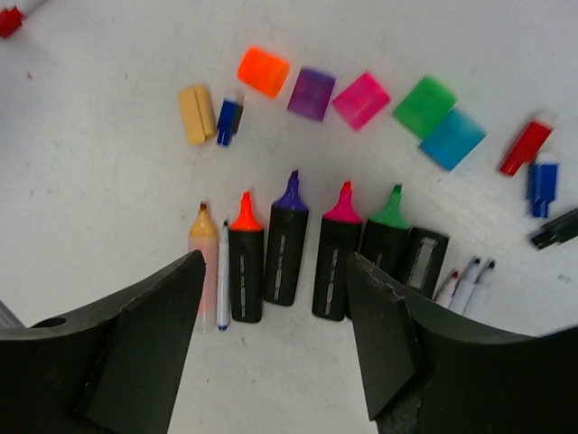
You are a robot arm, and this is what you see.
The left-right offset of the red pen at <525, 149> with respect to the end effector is 14.6 centimeters right.
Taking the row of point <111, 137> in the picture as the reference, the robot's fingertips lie below it.
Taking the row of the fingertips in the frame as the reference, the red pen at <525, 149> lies above it.
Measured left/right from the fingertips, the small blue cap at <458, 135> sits 11.0 centimeters right.
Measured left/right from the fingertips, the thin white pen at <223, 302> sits 4.7 centimeters left.
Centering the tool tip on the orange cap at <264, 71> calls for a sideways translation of 1.2 centimeters left.
